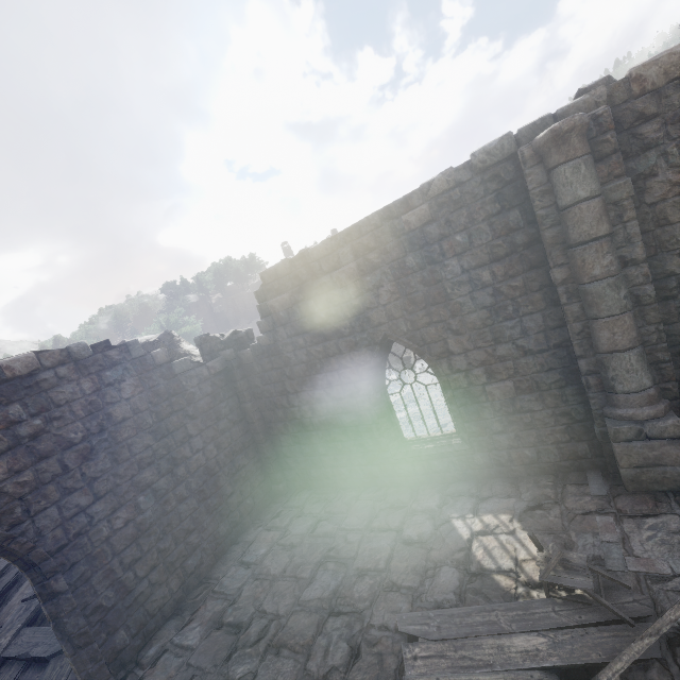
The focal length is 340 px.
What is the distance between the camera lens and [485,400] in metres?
7.73

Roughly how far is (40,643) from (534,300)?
1358cm

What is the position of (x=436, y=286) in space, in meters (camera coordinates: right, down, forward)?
(2.11, -1.18, 7.45)

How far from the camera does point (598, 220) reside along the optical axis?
217 inches

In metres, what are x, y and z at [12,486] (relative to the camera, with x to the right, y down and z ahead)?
(-5.95, 2.65, 6.17)

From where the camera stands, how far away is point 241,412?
10.9 m

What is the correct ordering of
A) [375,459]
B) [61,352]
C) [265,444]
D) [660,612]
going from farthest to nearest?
[265,444]
[375,459]
[61,352]
[660,612]

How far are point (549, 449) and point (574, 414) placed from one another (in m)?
0.98

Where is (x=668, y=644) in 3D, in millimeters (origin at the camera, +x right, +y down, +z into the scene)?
(3982, 3686, 4117)

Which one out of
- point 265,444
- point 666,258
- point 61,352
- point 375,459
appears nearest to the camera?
point 666,258

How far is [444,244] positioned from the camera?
23.5ft

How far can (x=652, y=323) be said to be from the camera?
5773 millimetres

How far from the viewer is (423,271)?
748 cm

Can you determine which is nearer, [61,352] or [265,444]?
[61,352]

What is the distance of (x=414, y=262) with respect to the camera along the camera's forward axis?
7508 mm

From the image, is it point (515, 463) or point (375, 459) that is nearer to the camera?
point (515, 463)

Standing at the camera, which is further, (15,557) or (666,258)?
(15,557)

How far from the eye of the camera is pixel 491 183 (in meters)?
6.45

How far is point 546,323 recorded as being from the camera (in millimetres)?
6773

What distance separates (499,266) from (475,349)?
5.98 ft

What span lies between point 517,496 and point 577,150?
666cm

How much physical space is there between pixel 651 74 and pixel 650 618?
7.68m

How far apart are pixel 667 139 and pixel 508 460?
6587 millimetres
